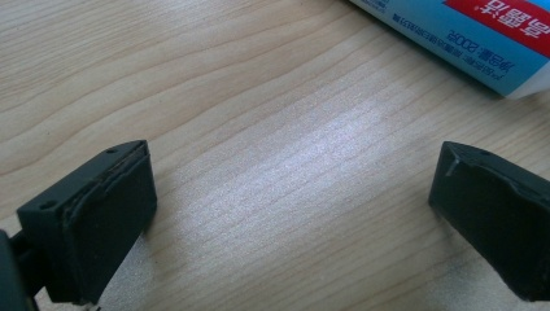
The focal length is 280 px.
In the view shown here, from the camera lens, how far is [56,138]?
0.345 feet

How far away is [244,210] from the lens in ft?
0.316

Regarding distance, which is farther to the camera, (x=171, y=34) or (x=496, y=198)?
(x=171, y=34)

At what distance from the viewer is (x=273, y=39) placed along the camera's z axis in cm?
12.5

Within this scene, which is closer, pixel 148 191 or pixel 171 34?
pixel 148 191

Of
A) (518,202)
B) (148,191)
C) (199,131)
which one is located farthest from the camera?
(199,131)

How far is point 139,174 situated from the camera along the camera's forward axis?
0.251 ft

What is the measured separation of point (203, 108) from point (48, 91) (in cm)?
6.3

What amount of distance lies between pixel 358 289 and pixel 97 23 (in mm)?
153

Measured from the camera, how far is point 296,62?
0.395 feet

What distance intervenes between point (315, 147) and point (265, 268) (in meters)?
0.046

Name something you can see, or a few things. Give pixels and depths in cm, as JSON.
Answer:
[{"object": "toothpaste tube", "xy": [466, 39], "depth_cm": 10.1}]

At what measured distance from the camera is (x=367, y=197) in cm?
9.9

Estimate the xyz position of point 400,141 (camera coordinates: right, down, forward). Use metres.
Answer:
(0.048, -0.005, 0.107)

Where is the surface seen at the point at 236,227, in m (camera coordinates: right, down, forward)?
(-0.013, 0.024, 0.094)

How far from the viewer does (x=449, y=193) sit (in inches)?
3.02

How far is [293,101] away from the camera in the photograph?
113 mm
